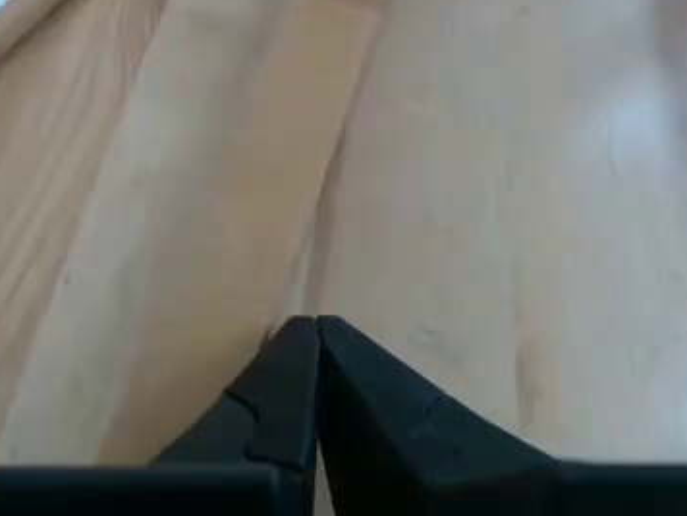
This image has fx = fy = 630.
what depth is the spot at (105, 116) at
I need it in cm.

12 centimeters

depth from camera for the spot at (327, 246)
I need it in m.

0.12 meters

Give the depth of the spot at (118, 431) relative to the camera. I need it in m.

0.10 meters

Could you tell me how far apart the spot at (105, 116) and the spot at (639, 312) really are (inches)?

5 inches

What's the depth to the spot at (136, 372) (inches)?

4 inches

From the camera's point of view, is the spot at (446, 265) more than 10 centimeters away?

yes

